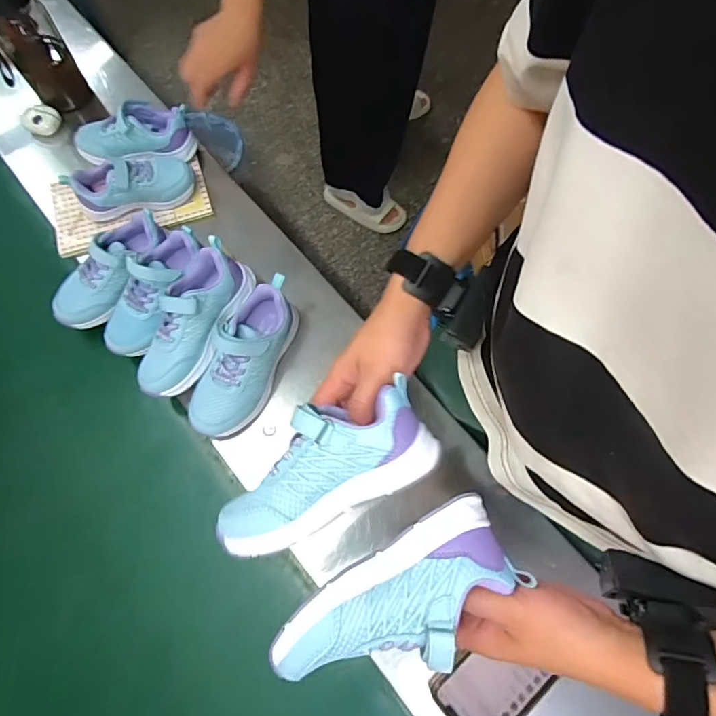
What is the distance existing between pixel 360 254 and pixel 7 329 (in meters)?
0.99

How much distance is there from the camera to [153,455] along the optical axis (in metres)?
0.59

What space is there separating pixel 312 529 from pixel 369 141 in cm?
101.7

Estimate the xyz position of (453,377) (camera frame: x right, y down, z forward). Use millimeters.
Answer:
(112, 21, 566)

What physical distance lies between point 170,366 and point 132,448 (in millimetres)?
146

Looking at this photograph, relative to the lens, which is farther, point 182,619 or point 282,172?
point 282,172

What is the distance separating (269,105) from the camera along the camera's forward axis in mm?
1642

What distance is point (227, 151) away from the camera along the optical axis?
1.31 metres

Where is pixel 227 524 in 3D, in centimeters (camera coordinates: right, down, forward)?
(-9.4, 11.8, 34.3)

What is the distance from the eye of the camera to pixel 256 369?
54.6 cm

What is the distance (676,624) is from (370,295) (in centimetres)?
116.8

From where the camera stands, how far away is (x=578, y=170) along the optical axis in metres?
0.22

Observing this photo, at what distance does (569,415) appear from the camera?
0.33 meters

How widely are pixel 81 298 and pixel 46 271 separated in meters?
0.19

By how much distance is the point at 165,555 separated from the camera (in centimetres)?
55.4

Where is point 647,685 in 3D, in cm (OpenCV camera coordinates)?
(16.5, 18.6, 28.7)

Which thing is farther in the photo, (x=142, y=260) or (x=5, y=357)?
(x=5, y=357)

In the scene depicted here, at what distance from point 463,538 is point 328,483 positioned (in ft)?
0.32

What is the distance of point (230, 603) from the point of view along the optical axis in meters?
0.55

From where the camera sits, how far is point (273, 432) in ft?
1.89

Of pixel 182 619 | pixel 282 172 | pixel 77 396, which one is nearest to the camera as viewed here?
pixel 182 619

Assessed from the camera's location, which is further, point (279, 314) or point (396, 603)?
point (279, 314)

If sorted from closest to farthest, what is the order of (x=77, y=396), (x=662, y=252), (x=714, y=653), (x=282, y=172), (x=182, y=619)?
1. (x=662, y=252)
2. (x=714, y=653)
3. (x=182, y=619)
4. (x=77, y=396)
5. (x=282, y=172)
